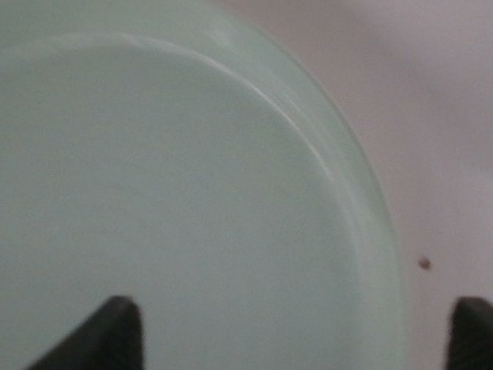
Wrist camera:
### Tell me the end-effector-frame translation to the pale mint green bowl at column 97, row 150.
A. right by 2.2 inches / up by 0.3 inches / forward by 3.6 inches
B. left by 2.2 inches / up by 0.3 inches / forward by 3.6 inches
B.

